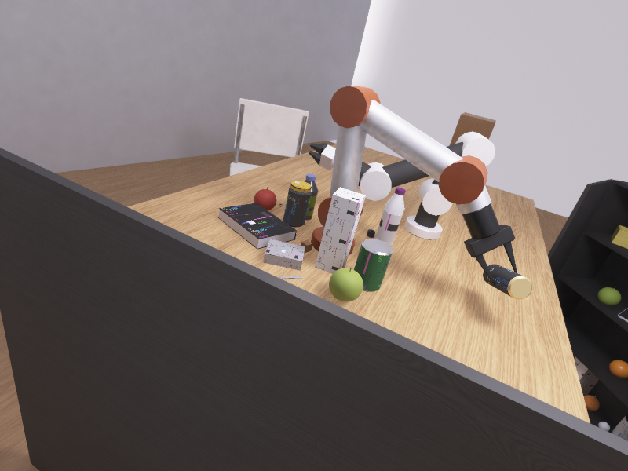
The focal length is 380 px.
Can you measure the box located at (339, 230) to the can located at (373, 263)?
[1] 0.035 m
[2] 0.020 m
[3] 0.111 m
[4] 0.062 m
[3] 0.111 m
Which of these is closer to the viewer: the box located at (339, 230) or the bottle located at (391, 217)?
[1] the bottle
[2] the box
[2] the box
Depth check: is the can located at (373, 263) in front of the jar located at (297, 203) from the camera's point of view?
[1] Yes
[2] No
[1] Yes
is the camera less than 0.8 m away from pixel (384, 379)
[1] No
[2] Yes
[2] Yes
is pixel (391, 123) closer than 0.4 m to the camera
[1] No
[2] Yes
[1] No
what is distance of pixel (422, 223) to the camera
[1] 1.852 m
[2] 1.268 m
[2] 1.268 m
